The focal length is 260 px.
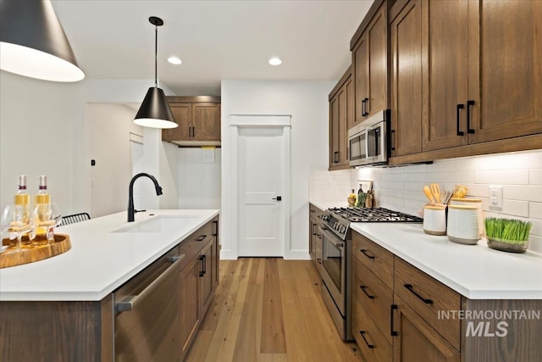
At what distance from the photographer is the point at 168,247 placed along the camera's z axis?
1.37 metres

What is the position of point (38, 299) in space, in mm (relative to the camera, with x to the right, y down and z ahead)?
(-725, 370, 812)

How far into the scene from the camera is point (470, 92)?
3.81 feet

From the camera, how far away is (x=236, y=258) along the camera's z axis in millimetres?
3986

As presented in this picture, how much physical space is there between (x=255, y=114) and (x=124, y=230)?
2.65m

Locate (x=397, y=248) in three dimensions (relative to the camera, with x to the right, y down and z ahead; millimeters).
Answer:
(603, 323, 1241)

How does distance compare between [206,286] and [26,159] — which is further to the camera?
[26,159]

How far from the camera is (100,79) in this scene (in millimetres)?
4012

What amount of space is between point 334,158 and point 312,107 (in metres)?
0.92

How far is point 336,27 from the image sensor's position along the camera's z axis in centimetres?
263

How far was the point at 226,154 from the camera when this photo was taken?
13.0ft

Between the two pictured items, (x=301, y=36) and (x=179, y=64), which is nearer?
(x=301, y=36)

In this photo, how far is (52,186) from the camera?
12.2ft

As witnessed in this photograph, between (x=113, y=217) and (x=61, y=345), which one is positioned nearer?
(x=61, y=345)

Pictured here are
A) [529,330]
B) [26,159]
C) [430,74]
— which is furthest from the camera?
[26,159]

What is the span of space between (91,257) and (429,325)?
4.65 ft

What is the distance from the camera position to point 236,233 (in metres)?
3.99

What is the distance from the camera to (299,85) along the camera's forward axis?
13.1 feet

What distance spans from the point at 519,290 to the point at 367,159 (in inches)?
60.2

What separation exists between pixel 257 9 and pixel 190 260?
2.20m

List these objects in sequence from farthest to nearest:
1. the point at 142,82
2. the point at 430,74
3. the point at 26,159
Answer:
1. the point at 142,82
2. the point at 26,159
3. the point at 430,74

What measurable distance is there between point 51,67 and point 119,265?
1.00 metres

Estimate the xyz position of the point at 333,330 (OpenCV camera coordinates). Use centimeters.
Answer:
(52, 124, 217)
